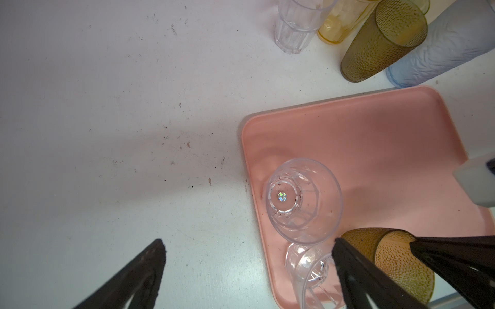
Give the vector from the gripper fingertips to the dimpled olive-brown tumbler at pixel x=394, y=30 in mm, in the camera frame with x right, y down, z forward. (211, -214, 154)
